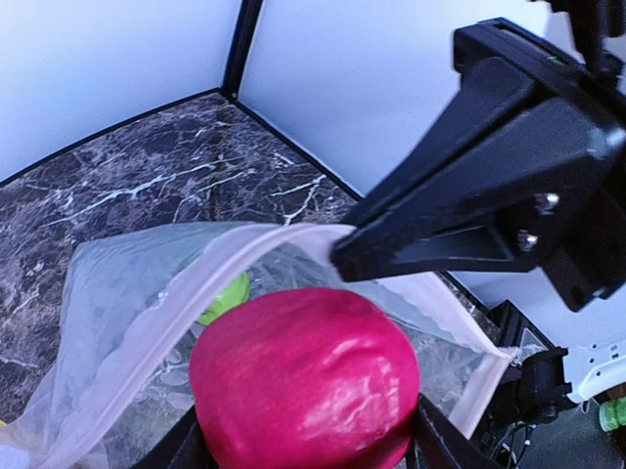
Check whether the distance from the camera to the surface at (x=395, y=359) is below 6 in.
Yes.

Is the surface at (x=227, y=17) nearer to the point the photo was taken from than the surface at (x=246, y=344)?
No.

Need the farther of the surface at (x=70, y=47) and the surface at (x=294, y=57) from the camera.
The surface at (x=294, y=57).

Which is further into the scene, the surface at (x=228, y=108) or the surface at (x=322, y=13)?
The surface at (x=228, y=108).

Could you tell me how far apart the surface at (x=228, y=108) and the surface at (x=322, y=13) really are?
~10.0 in.

